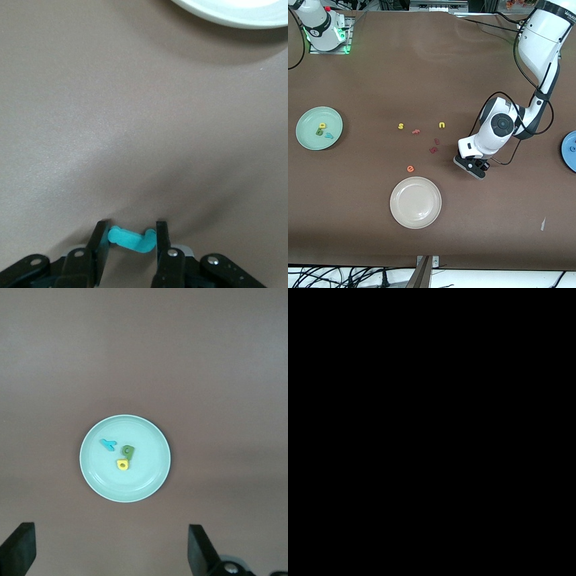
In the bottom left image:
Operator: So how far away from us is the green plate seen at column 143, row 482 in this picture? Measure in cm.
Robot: Around 59.1 cm.
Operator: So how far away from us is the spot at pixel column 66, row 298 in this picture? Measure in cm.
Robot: Around 52.9 cm.
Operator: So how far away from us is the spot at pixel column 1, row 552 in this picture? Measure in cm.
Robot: Around 11.3 cm.
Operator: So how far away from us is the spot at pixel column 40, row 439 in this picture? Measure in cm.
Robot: Around 57.9 cm.
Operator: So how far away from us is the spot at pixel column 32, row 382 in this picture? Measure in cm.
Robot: Around 55.7 cm.
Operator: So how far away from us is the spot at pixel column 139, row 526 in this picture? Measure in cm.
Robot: Around 61.7 cm.
